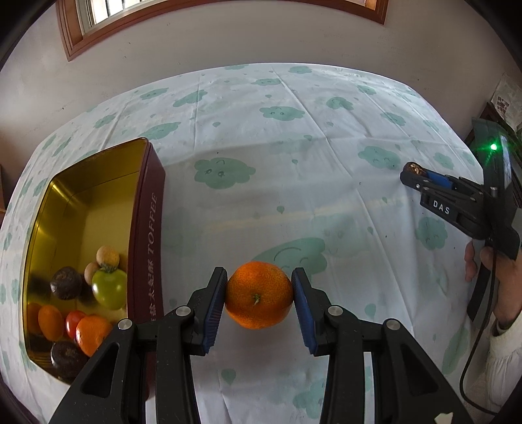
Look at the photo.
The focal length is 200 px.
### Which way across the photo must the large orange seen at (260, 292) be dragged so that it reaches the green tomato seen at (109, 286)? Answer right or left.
Left

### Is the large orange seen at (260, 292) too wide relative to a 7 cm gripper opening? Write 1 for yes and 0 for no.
0

